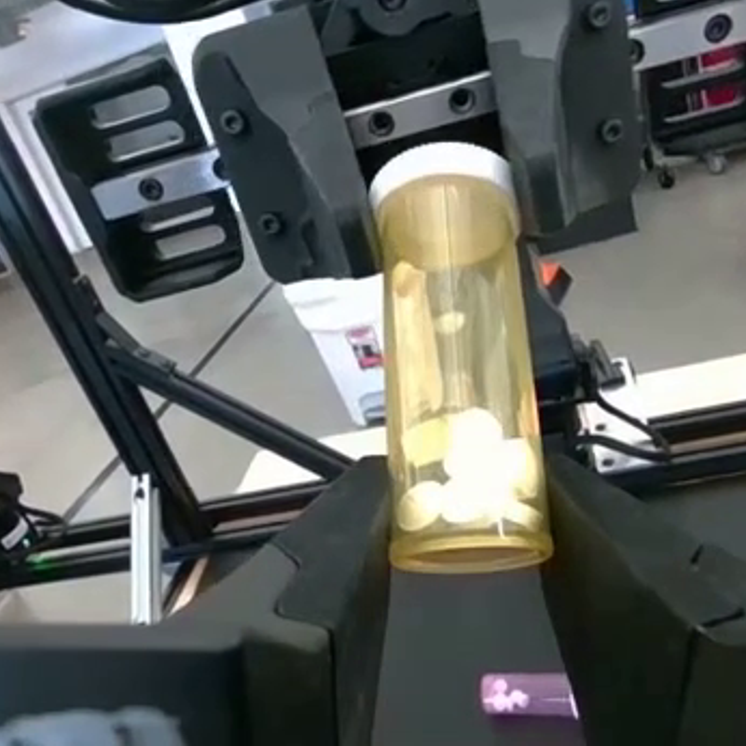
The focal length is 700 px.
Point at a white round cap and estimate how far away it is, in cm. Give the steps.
Position in the image: (462, 160)
Opposite edges: (374, 178), (508, 167)
Apparent size = sqrt((508 - 374)**2 + (178 - 167)**2) = 134 px
Actual size ~ 2.3 cm
Distance from the camera = focal length * actual size / apparent size = 700 * 2.3 / 134 = 12.0 cm
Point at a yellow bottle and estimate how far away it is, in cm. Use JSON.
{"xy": [471, 529], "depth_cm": 9.2}
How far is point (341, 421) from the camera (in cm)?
262.1
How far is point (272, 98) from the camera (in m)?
0.149
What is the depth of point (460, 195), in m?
0.113
